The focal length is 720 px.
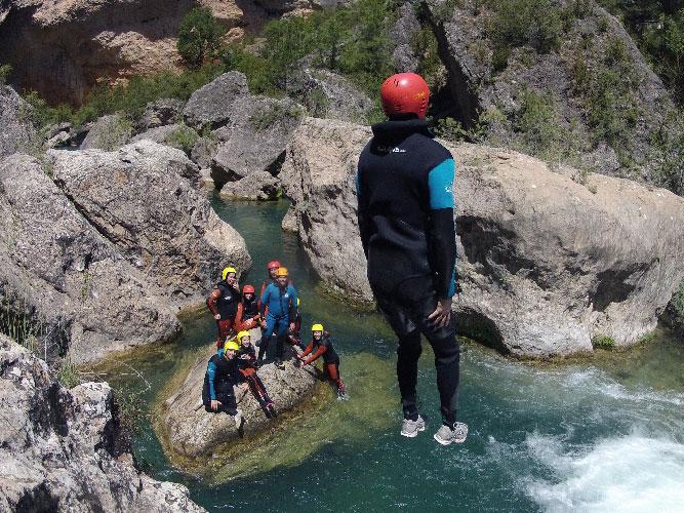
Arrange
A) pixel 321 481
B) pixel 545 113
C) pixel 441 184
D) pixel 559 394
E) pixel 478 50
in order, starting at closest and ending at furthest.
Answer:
pixel 441 184, pixel 321 481, pixel 559 394, pixel 545 113, pixel 478 50

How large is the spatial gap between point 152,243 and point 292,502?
6.66 metres

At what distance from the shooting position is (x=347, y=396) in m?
10.9

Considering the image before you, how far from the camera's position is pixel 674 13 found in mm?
23773

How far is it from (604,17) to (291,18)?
19224 millimetres

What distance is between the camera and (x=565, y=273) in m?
12.2

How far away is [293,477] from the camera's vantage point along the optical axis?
30.5ft

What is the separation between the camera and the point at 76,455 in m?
4.01

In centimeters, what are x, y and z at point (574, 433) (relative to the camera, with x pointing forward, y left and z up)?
(1027, -337, -256)

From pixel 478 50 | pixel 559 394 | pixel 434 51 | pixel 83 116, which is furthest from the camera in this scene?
pixel 83 116

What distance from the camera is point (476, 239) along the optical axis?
1260cm

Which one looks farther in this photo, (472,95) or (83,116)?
(83,116)

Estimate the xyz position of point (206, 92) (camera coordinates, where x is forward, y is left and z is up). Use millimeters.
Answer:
(29038, 5344, 6485)

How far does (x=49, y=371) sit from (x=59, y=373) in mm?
1998

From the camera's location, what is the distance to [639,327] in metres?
13.1

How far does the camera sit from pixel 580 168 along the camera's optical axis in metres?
13.7

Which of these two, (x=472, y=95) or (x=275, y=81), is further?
(x=275, y=81)

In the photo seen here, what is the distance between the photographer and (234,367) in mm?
9980

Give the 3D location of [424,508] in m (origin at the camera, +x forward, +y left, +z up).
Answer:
(8.81, -1.01, -3.08)

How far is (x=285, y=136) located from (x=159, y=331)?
509 inches

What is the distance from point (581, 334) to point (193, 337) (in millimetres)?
6896

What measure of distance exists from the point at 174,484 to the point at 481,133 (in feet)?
51.9

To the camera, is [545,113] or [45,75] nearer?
[545,113]
